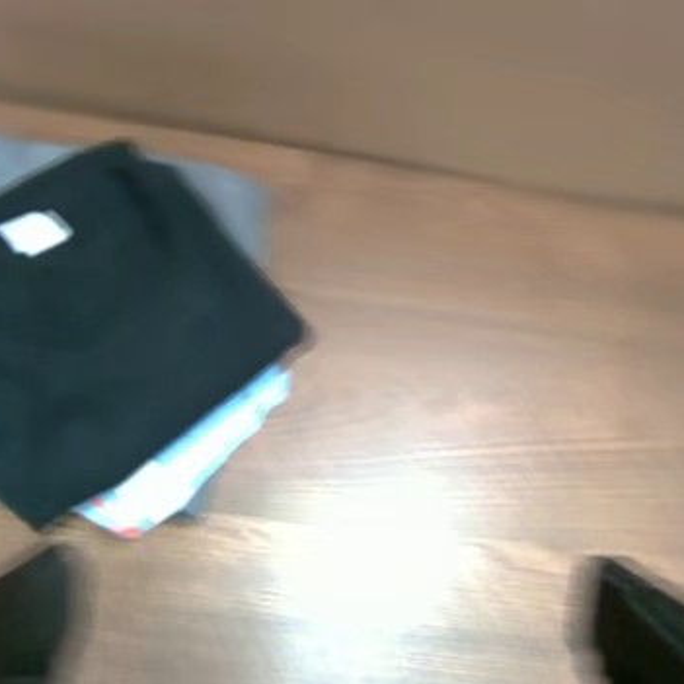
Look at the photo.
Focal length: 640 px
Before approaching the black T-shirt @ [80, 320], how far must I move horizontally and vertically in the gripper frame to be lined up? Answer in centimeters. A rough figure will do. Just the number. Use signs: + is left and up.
16, -9
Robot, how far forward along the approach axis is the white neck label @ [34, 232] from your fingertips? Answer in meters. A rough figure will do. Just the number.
0.32
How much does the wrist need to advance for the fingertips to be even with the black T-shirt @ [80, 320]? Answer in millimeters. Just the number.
297
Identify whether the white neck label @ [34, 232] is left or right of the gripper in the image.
left
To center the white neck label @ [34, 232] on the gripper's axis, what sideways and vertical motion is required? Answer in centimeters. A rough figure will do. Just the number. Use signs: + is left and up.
19, -4
